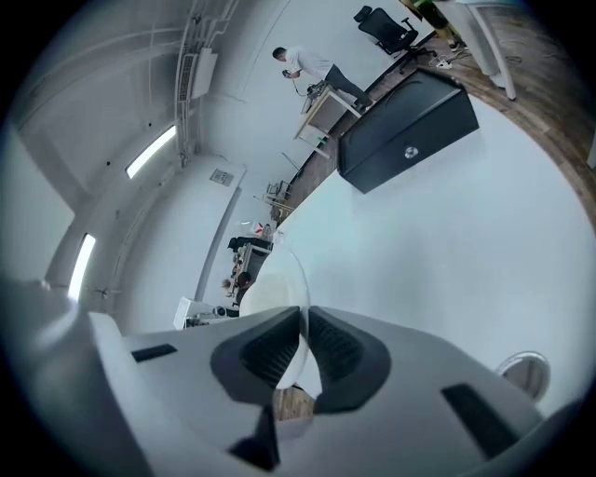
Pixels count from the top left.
Of the spot at pixel [210, 221] and the black box @ [410, 131], nearest the camera position is the black box @ [410, 131].
Of the spot at pixel [362, 188] and the spot at pixel [207, 269], nearest the camera position is the spot at pixel [362, 188].
Of the spot at pixel [406, 295] and the spot at pixel [364, 238], nearest the camera position is the spot at pixel [406, 295].
Of the spot at pixel [350, 296] and the spot at pixel [188, 126], nearest the camera position is the spot at pixel [350, 296].
Taking depth into account, the black box @ [410, 131] and the spot at pixel [188, 126] are 368 centimetres apart.
